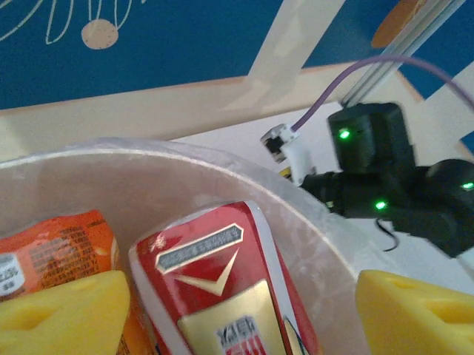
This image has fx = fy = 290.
If the wrist camera were rolled a half turn about its viewing axis before the shot, which side of the red bottle at (x=223, y=296) would the orange bottle at (x=55, y=248) appear on, right or left?
A. right
B. left
A
If the orange bottle at (x=55, y=248) were pushed to the left in the image, would it end up nearer the photo's centre?
A. yes
B. no
B
